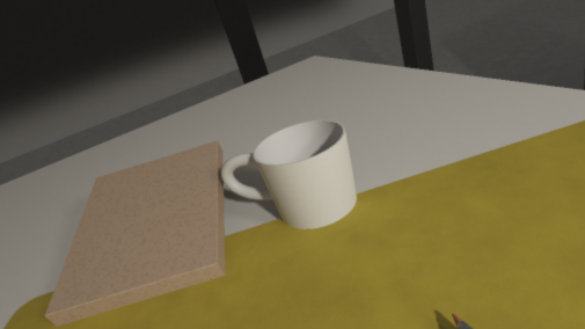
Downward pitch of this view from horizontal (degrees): 25
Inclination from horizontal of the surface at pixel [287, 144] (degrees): 87
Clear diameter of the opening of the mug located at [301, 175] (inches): 2.7
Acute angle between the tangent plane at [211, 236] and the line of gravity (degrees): 78
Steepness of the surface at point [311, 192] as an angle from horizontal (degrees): 86
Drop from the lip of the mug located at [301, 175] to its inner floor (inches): 2.1
